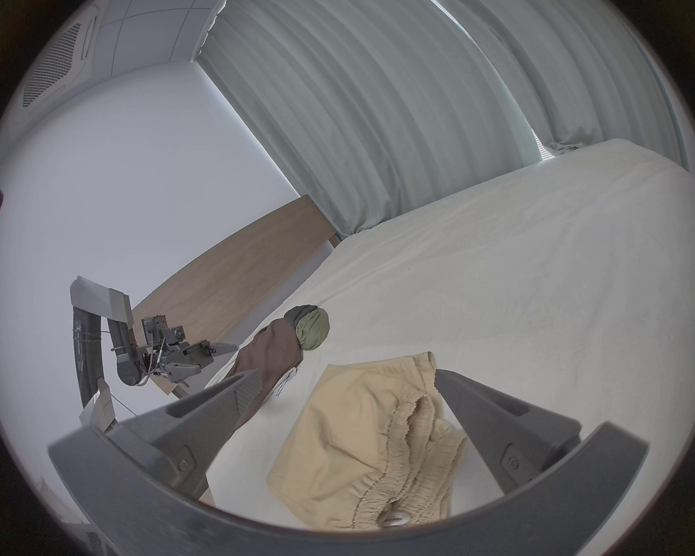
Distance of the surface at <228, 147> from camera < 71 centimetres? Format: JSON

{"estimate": false}

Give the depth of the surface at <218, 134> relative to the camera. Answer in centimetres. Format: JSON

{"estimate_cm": 99.9}

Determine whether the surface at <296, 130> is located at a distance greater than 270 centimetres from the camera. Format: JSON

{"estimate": false}

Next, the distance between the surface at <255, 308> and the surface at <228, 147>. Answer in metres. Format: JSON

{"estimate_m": 1.180}

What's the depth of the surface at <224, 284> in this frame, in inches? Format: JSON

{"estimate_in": 34.5}

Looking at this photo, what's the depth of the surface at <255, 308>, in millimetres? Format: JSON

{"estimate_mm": 975}

